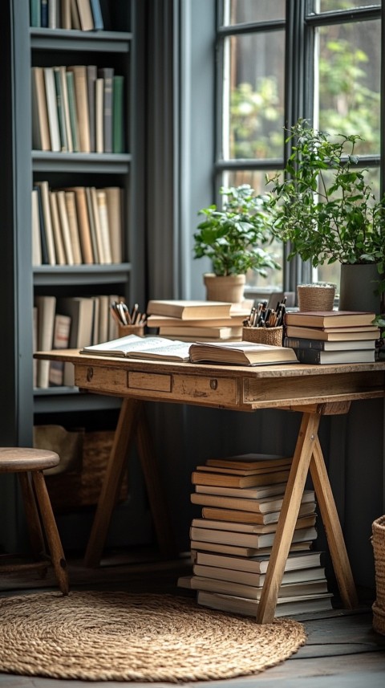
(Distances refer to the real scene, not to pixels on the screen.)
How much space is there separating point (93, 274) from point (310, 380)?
1.33 meters

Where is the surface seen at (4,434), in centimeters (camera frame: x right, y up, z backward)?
(-72, -35, -420)

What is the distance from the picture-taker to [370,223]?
3.66 meters

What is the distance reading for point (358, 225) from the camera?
11.7ft

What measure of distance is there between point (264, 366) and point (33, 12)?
1.82m

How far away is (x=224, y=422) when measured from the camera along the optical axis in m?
4.41

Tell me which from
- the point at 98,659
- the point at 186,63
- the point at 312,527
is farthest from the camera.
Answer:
the point at 186,63

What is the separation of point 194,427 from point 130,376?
82cm

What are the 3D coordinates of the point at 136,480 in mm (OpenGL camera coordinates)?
(-229, -560, -4477)

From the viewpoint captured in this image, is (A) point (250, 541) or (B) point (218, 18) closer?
(A) point (250, 541)

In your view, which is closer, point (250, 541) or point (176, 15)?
point (250, 541)

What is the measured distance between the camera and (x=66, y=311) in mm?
4430

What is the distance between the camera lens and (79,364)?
3932 millimetres

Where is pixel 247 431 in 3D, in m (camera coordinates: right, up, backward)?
(0.22, -0.34, -4.29)

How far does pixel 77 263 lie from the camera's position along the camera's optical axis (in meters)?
4.34

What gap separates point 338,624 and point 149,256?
1.72m

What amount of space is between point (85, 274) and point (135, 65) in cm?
86

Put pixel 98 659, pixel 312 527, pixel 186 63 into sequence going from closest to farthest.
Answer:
pixel 98 659 < pixel 312 527 < pixel 186 63

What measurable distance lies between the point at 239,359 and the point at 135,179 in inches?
53.6

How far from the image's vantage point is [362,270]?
3600 mm

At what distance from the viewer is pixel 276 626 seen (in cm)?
338

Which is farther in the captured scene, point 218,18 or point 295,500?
point 218,18

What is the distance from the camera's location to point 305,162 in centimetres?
365
